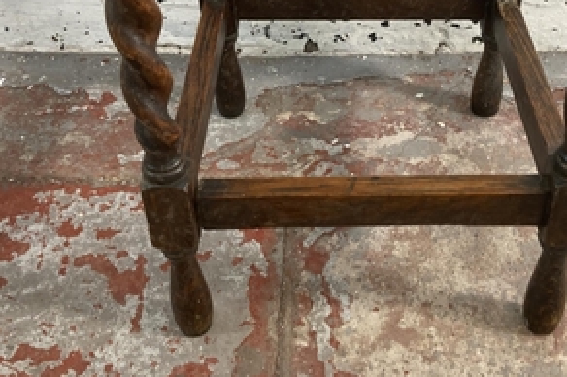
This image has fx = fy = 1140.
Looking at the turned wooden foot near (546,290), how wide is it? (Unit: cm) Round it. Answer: 3cm.
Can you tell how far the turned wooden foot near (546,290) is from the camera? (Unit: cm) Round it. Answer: 104cm.
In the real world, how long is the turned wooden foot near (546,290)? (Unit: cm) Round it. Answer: 8cm.
